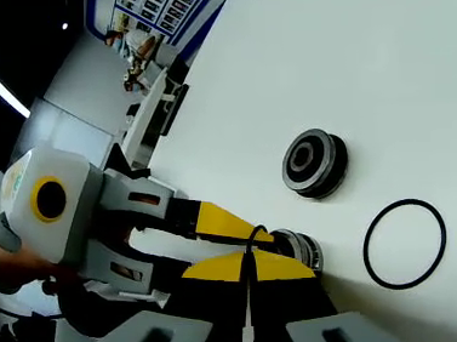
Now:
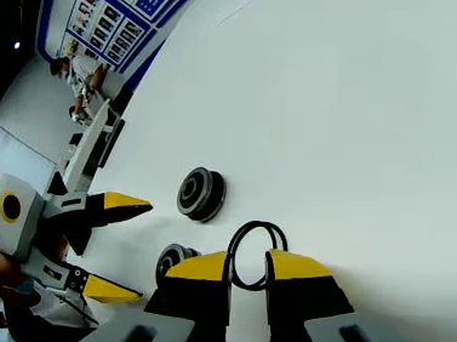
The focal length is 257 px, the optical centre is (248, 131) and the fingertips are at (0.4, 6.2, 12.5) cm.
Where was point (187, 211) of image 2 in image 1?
[301, 186]
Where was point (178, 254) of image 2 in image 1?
[289, 240]
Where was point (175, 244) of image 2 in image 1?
[282, 229]
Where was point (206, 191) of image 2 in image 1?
[329, 161]
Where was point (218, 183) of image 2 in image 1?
[341, 150]
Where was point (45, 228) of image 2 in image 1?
[105, 219]
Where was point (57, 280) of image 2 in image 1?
[136, 281]
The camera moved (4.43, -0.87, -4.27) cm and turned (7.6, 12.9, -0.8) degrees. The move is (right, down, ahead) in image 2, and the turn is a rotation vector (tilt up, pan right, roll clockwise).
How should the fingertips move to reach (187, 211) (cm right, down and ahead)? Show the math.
Same point in image 1: (301, 186)
Lens distortion: too large to triangulate
Depth ≈ 18.5 cm
Right of the camera ≈ -4.6 cm
Down from the camera ≈ 6.1 cm
From the fingertips = (right, down, depth) - fingertips = (-4.6, 6.1, 18.5) - (0.4, 6.2, 12.5) = (-5.0, -0.1, 6.0) cm
Between the fingers? no
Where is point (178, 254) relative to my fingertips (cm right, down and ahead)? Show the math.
Same point in image 1: (289, 240)
Lens distortion: too large to triangulate
Depth ≈ 16.5 cm
Right of the camera ≈ -5.0 cm
Down from the camera ≈ 8.8 cm
From the fingertips = (right, down, depth) - fingertips = (-5.0, 8.8, 16.5) - (0.4, 6.2, 12.5) = (-5.4, 2.6, 4.0) cm
Between the fingers? no
